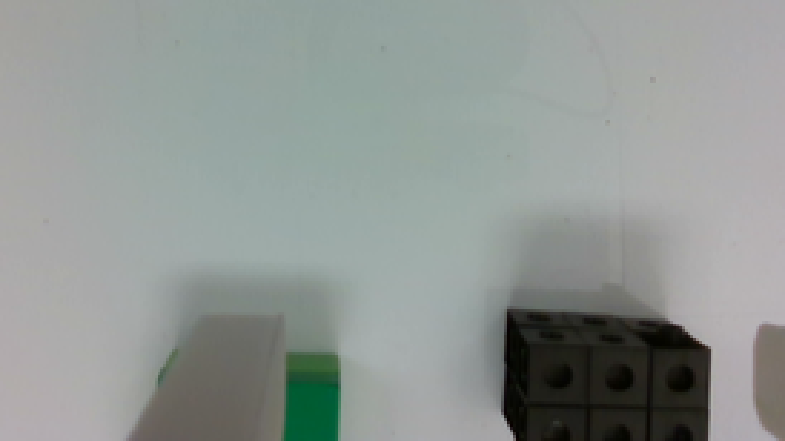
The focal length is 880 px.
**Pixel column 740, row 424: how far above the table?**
0.000 meters

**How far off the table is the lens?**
0.313 meters

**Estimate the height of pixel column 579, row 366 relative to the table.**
0.037 meters

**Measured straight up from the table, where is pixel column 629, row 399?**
0.038 meters

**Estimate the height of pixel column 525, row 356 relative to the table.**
0.031 meters

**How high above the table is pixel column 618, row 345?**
0.037 meters

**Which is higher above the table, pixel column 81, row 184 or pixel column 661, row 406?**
Pixel column 661, row 406

